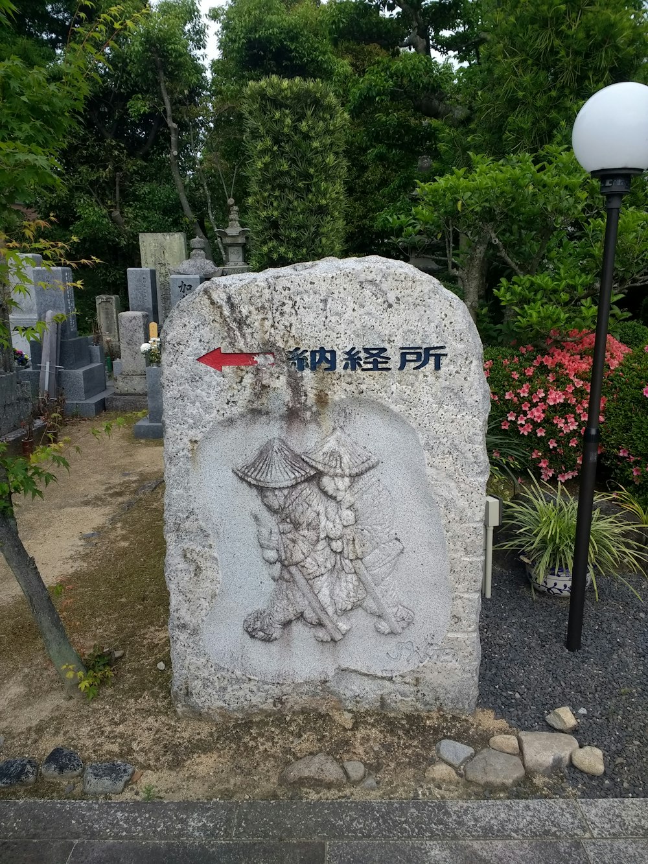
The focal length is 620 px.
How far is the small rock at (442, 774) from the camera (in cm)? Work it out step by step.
Endpoints: (425, 771), (460, 778)
True size ≈ 14.7 cm
Size in the image = √((460 - 425)² + (778 - 771)²) = 36 px
Distance from the camera = focal length × true size / size in the image = 620 × 14.7 / 36 = 253.2 cm
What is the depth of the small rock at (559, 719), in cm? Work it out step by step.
Endpoints: (555, 708), (569, 732)
True size ≈ 12.4 cm
Size in the image = √((569 - 555)² + (732 - 708)²) = 28 px
Distance from the camera = focal length × true size / size in the image = 620 × 12.4 / 28 = 274.6 cm
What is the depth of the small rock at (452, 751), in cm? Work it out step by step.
Endpoints: (436, 744), (470, 758)
True size ≈ 15.8 cm
Size in the image = √((470 - 436)² + (758 - 744)²) = 37 px
Distance from the camera = focal length × true size / size in the image = 620 × 15.8 / 37 = 264.8 cm
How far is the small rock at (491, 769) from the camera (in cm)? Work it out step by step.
Endpoints: (467, 762), (523, 777)
True size ≈ 24.0 cm
Size in the image = √((523 - 467)² + (777 - 762)²) = 58 px
Distance from the camera = focal length × true size / size in the image = 620 × 24.0 / 58 = 256.6 cm
